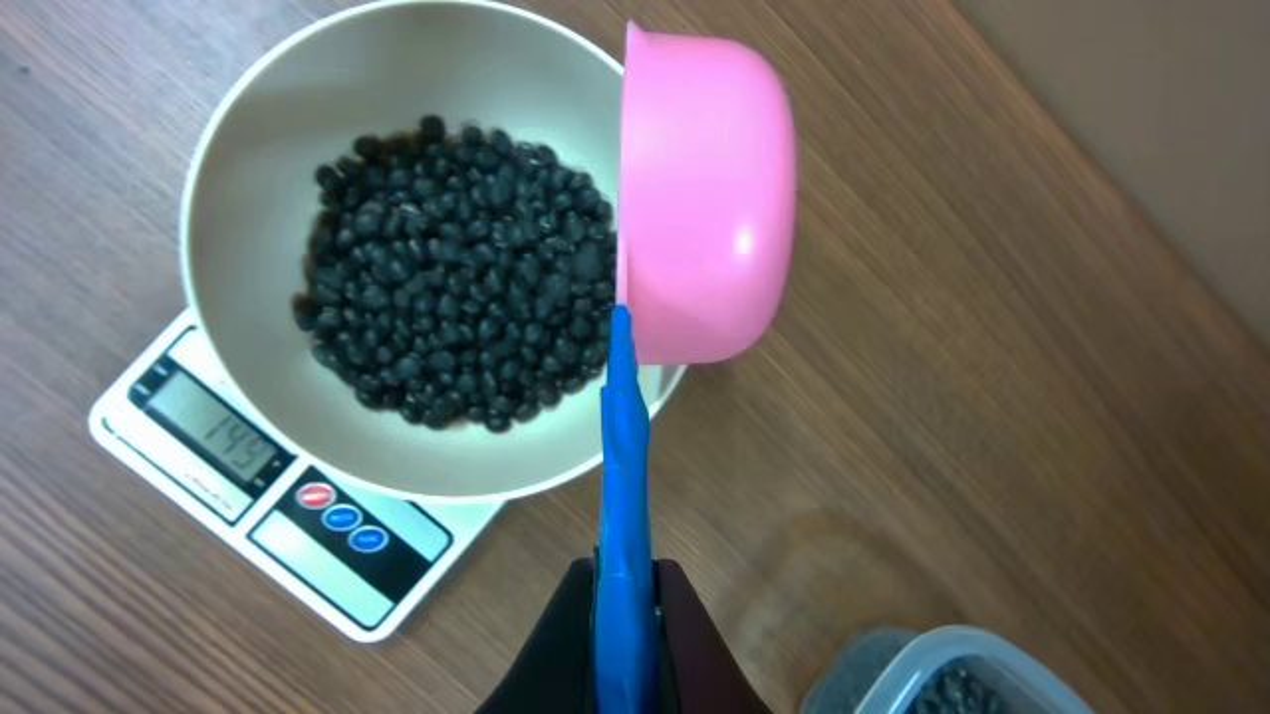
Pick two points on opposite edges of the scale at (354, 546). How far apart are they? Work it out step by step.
Physical span ≈ 15.2 cm
Opposite edges: (140, 356), (437, 579)
Apparent span = sqrt((437 - 140)^2 + (579 - 356)^2) = 371 px
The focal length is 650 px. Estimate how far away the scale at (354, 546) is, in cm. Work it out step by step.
Depth = focal length * physical span / apparent span = 650 * 15.2 / 371 = 26.6 cm
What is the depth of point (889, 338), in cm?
36.0
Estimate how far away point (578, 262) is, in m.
0.264
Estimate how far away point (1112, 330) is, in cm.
39.6
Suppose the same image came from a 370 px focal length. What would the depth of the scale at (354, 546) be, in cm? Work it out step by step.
Depth = focal length * physical span / apparent span = 370 * 15.2 / 371 = 15.2 cm
